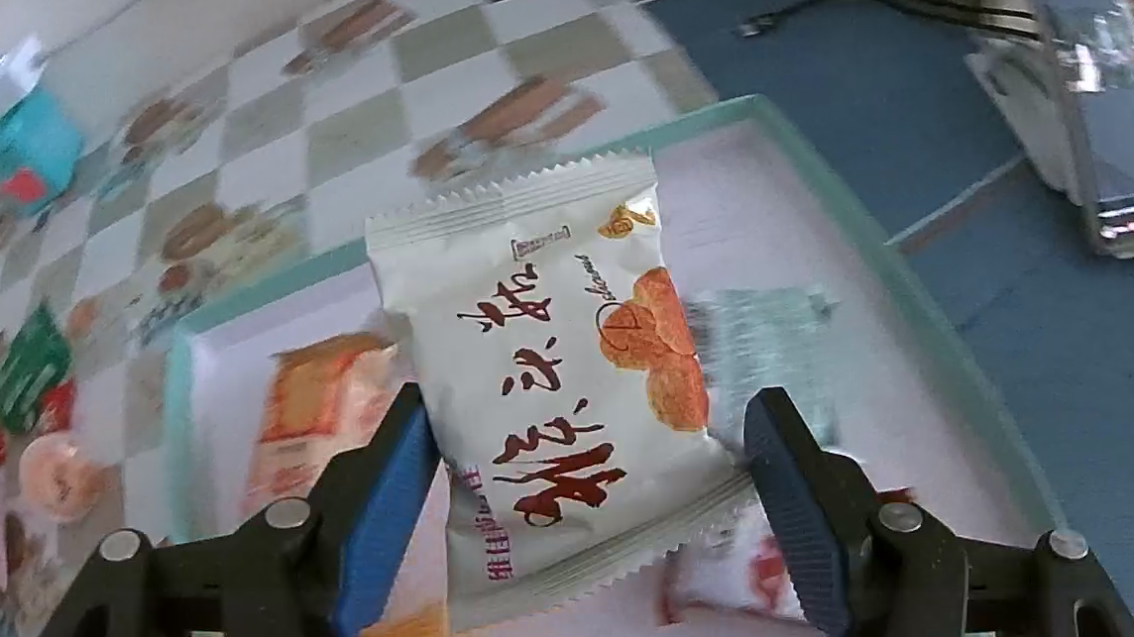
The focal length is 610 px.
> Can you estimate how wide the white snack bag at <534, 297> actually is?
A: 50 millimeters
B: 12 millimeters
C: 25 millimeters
A
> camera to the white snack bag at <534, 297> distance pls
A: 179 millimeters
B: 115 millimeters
B
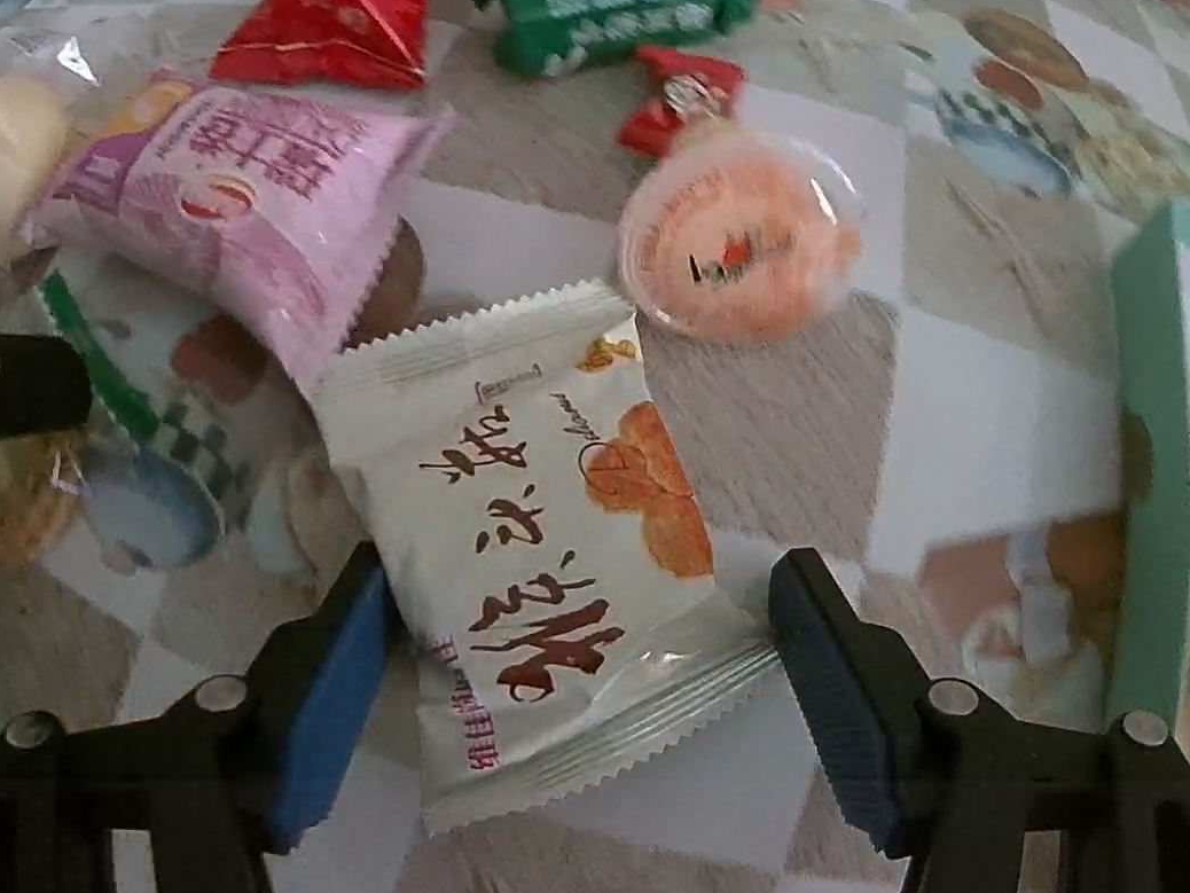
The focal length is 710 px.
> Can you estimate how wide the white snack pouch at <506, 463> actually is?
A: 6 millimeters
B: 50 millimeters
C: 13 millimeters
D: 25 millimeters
B
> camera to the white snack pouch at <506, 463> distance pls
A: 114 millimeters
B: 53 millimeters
A
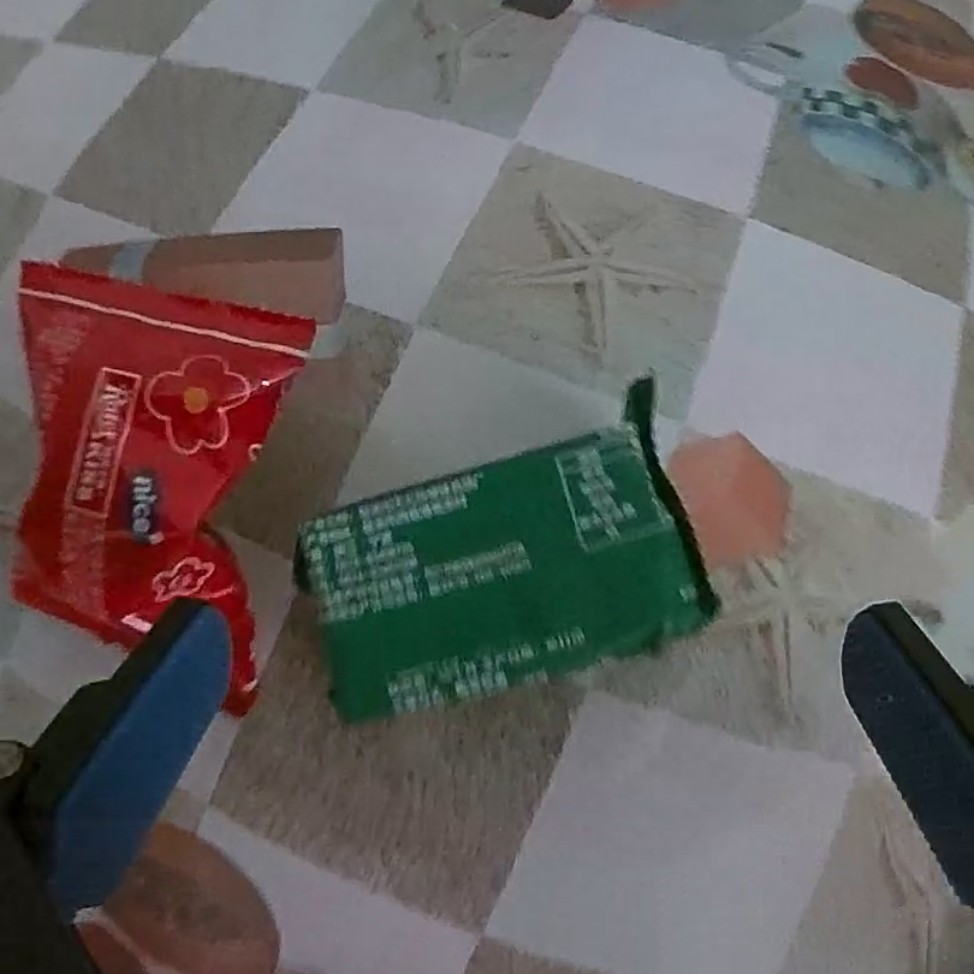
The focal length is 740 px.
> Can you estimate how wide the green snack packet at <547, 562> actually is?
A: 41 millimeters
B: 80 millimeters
A
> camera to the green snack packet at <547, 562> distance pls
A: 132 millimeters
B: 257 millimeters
A
